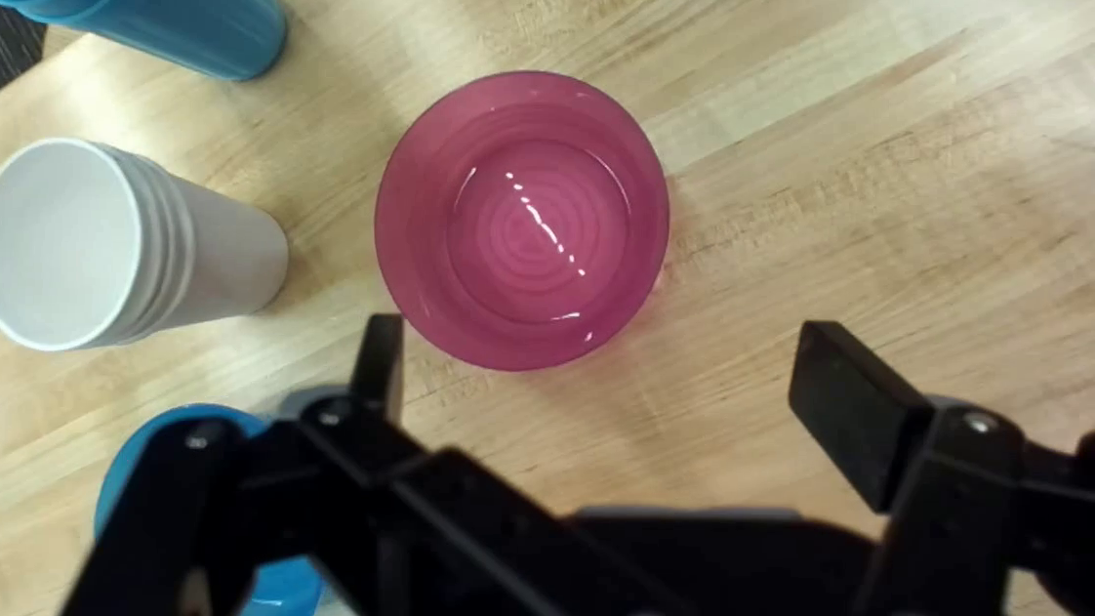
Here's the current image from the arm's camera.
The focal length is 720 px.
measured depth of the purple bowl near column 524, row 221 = 32.2 cm
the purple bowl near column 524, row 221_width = 11.9 cm
